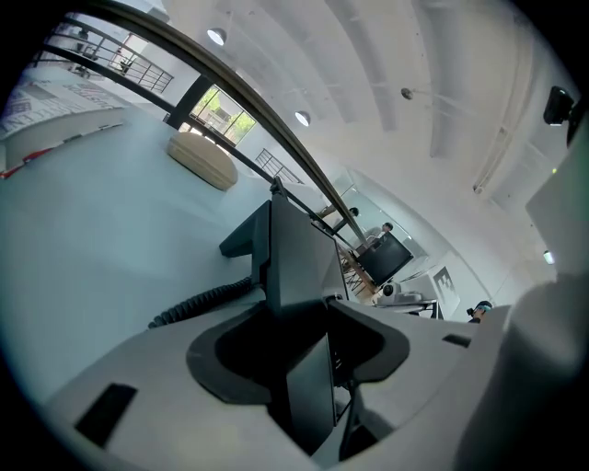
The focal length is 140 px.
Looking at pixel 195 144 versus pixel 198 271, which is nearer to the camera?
pixel 198 271

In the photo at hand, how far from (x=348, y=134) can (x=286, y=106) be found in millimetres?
2983

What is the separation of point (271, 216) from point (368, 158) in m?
4.150

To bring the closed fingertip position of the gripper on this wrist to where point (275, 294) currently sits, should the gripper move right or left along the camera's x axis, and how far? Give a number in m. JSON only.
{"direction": "left", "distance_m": 0.022}

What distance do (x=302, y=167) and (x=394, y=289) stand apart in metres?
0.734

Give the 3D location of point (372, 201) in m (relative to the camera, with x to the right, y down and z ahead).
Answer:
(2.744, -1.145, 4.578)

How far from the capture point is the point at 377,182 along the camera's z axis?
2.886 metres

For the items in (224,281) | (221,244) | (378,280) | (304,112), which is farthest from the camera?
(304,112)

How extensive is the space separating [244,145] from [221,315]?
7.789 metres

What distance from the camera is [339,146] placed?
3878mm

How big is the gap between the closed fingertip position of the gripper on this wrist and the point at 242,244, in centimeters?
7.5

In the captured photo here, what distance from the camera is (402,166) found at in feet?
8.529

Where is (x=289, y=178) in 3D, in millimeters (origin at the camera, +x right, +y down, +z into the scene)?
(-246, -2067, 5025)

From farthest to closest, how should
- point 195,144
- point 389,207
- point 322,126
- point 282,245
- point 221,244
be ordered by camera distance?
point 322,126
point 389,207
point 195,144
point 221,244
point 282,245

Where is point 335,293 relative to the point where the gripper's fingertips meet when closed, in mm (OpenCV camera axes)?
(34, 11, 29)

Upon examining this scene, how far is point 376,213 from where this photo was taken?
4.382 metres

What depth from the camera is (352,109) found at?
3.140 metres

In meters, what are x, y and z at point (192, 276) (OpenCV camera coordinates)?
(-0.095, 0.040, 0.108)

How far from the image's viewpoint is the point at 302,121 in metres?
3.430

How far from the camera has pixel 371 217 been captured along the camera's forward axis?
4.457m

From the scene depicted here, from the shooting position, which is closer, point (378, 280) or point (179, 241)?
point (179, 241)

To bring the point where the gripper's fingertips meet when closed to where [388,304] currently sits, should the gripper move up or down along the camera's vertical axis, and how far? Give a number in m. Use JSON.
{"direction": "down", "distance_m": 0.049}

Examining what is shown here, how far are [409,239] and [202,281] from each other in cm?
528.7

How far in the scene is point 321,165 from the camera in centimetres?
412.6

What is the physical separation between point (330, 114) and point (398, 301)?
5.827m

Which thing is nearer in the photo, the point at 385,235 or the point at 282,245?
the point at 282,245

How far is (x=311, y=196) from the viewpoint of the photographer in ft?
9.441
